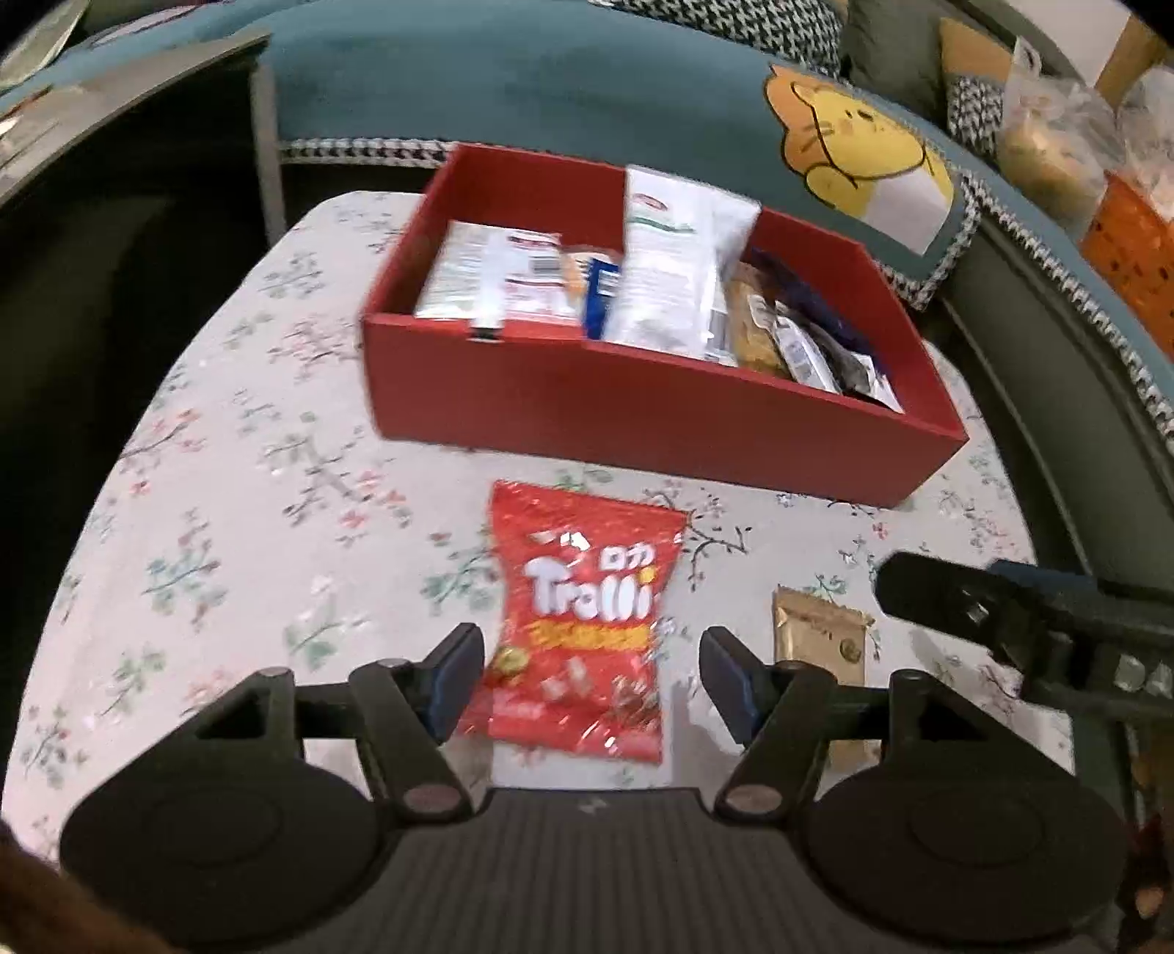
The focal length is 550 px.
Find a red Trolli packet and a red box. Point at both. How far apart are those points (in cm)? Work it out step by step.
Red Trolli packet: at (585, 564), depth ≈ 21.0 cm
Red box: at (577, 398), depth ≈ 21.7 cm
Gap across the image ≈ 6.6 cm
Depth gap = 21.7 - 21.0 = 0.7 cm
Total distance = √(gap across the image² + depth gap²) = √(6.6² + 0.7²) = 6.6 cm
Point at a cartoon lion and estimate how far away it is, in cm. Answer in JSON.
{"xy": [858, 160], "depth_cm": 38.8}
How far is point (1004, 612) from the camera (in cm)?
9.1
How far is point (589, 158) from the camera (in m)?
0.397
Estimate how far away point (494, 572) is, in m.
0.218
